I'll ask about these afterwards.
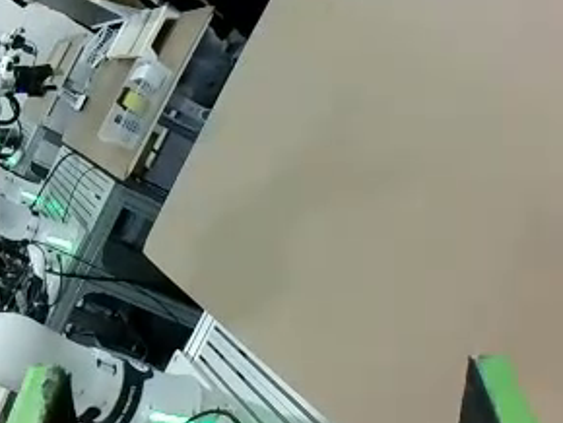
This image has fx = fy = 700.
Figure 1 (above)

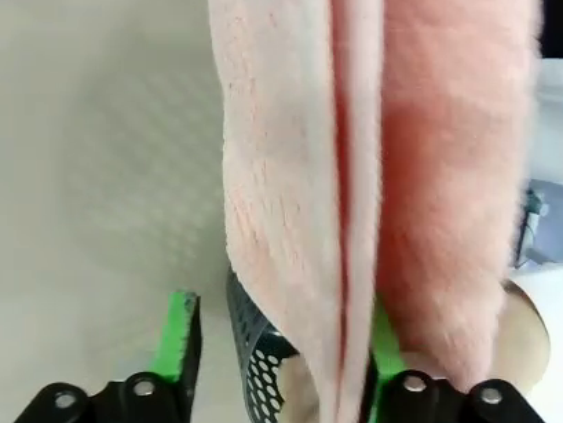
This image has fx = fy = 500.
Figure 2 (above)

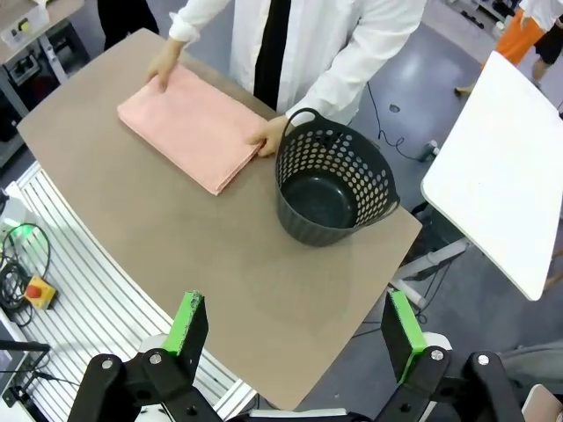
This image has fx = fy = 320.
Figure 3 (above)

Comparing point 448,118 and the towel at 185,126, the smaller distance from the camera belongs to the towel at 185,126.
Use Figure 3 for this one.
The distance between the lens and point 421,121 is 2.14 meters.
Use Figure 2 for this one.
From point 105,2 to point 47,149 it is 0.16 meters.
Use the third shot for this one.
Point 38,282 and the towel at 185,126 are 0.61 meters apart.
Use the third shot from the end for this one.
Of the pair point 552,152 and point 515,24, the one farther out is point 515,24.
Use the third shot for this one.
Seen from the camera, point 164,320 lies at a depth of 0.78 meters.
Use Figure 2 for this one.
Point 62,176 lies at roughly 0.49 meters from the camera.
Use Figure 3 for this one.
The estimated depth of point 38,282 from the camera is 0.70 meters.
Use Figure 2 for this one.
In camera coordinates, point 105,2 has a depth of 0.44 meters.
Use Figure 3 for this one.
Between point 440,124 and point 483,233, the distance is 1.62 meters.
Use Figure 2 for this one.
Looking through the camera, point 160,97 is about 0.49 meters away.
